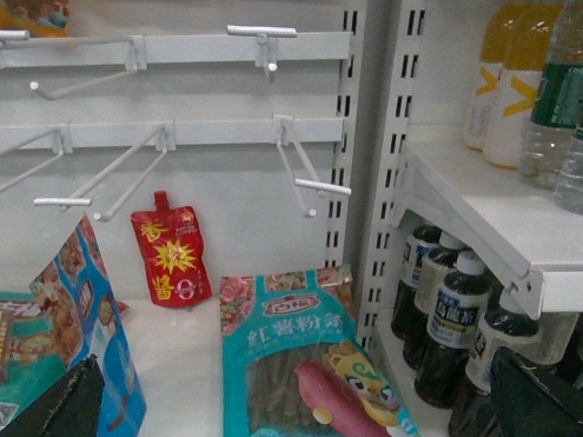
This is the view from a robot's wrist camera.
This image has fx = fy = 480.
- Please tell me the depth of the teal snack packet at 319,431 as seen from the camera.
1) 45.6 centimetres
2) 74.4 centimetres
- 1) 45.6 centimetres
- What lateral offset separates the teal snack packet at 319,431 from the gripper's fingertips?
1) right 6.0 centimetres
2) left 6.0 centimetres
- 1) right 6.0 centimetres
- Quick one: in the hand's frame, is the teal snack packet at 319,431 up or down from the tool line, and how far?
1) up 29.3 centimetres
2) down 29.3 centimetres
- 2) down 29.3 centimetres
